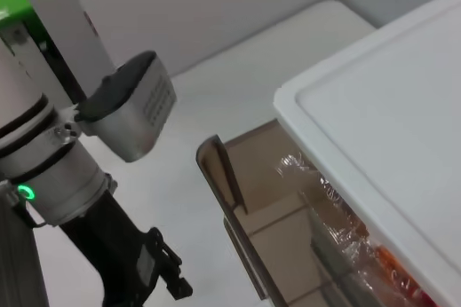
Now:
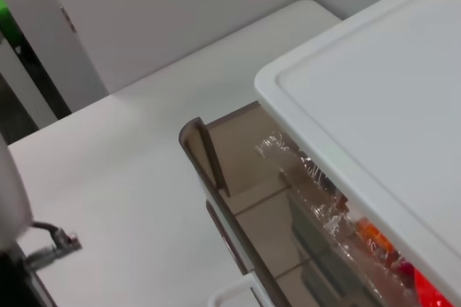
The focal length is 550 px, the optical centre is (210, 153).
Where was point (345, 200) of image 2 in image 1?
[366, 227]
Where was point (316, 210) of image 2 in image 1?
[335, 234]
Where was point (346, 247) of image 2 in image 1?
[366, 274]
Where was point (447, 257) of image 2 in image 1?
out of view
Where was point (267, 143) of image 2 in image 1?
[286, 162]
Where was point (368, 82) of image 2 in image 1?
[391, 102]
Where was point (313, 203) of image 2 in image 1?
[332, 227]
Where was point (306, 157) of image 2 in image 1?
[325, 179]
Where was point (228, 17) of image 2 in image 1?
[251, 19]
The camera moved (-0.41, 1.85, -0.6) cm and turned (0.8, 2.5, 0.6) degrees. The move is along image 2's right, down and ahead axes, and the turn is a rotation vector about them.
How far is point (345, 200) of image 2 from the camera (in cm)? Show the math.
Same point in image 1: (366, 227)
Lens distortion: small
With the camera's turn undone = (366, 227) rotated by (-0.8, -2.5, -0.6) degrees = (341, 232)
Shift in y = 232 - 200 = 32 px
Pixels from centre = 232 - 153 = 79 px
Depth = (focal length * move down - pixels from centre * move ahead) / shift = (550 * 1.85 - 79 * (-0.6)) / 32 = (1017.5 - (-47.4)) / 32 = 1064.9 / 32 = 33.3 cm
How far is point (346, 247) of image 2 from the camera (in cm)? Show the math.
Same point in image 1: (366, 274)
Lens distortion: small
With the camera's turn undone = (366, 274) rotated by (-0.8, -2.5, -0.6) degrees = (342, 279)
Shift in y = 279 - 247 = 32 px
Pixels from centre = 279 - 153 = 126 px
Depth = (focal length * move down - pixels from centre * move ahead) / shift = (550 * 1.85 - 126 * (-0.6)) / 32 = (1017.5 - (-75.6)) / 32 = 1093.1 / 32 = 34.2 cm
